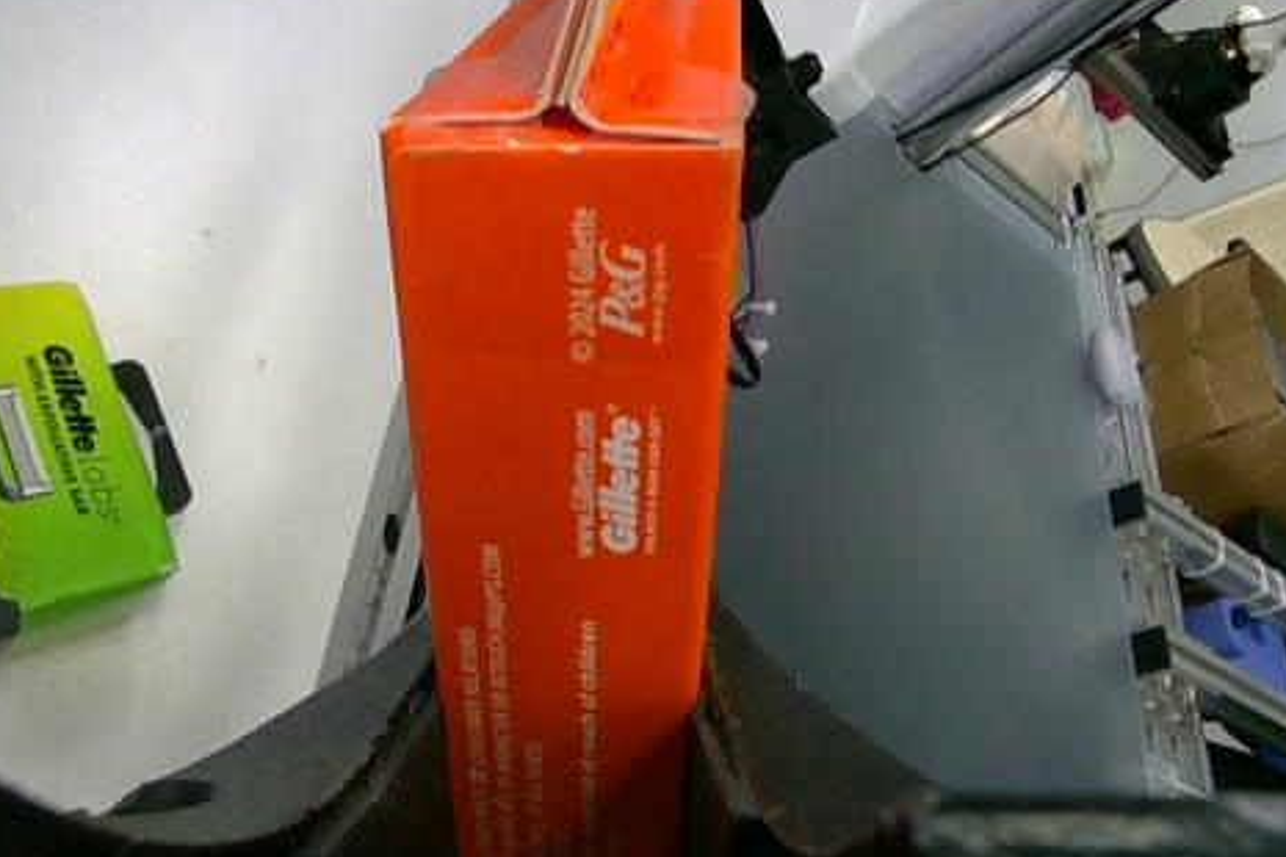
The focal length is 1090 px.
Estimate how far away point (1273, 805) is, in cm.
3.3
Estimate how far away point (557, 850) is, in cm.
10.9
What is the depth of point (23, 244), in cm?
38.1
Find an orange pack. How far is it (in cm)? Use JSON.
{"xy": [565, 164], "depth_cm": 7.2}
